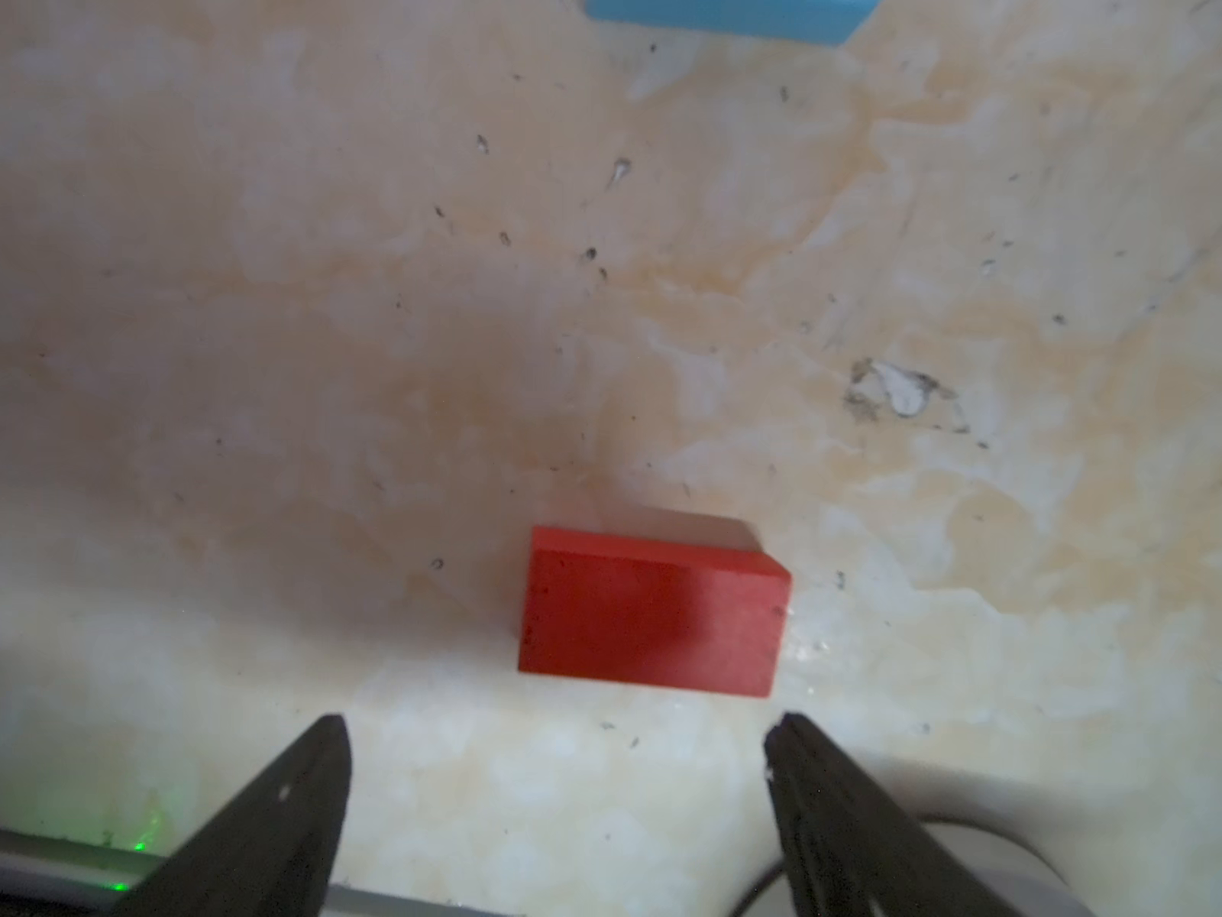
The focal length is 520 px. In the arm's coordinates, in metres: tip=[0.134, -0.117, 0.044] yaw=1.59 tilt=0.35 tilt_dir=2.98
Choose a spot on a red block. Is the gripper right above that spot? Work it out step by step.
Red block: at (644, 613)
Spot straight below the gripper: (552, 674)
Offset right in the picture ≈ 0.021 m
Offset up in the picture ≈ 0.014 m
Picture right, in the arm's axes = (cos(yaw), sin(yaw)) = (cos(1.59), sin(1.59)) = (-0.019, 1.000)
Picture up, in the arm's axes = (-sin(yaw), cos(yaw)) = (-1.000, -0.019)
Move = offset right · picture right + offset up · picture up = 0.021 · (-0.019, 1.000) + 0.014 · (-1.000, -0.019) = (-0.014, 0.021) m
Goal = tip + move = (0.134, -0.117) + (-0.014, 0.021) = (0.120, -0.096) m
Distance to move = √((-0.014)² + 0.021²) = 0.025 m
Lined up (within 0.02 m)? 0.025 ≥ 0.02, so no
